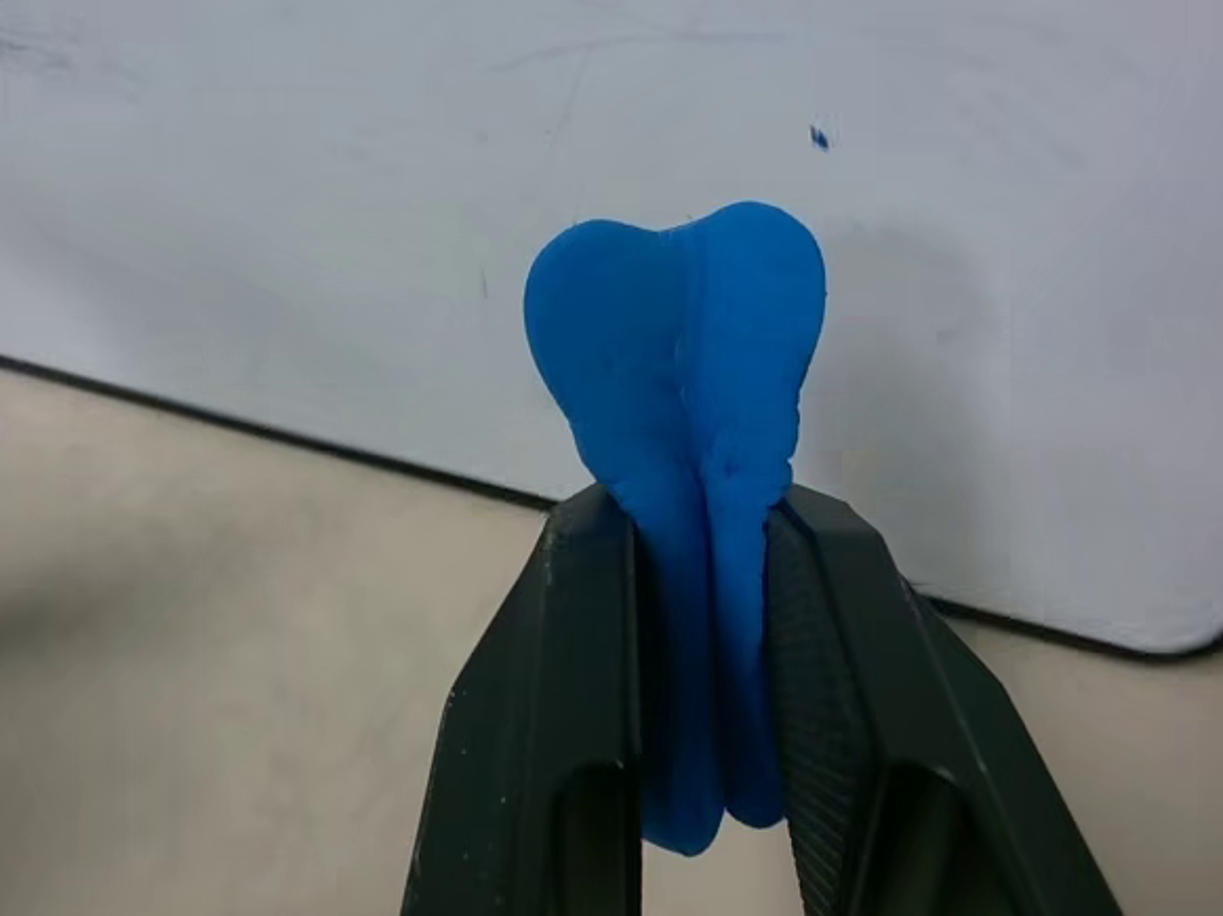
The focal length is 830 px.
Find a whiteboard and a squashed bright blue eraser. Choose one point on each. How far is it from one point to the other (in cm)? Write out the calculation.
Whiteboard: pixel (379, 142), depth ≈ 15.4 cm
Squashed bright blue eraser: pixel (674, 337), depth ≈ 9.0 cm
Gap across the image ≈ 6.5 cm
Depth gap = 15.4 - 9.0 = 6.4 cm
Total distance = √(gap across the image² + depth gap²) = √(6.5² + 6.4²) = 9.1 cm
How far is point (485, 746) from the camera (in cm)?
6.2
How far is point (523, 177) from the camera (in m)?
0.15
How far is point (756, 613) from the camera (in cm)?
8.4
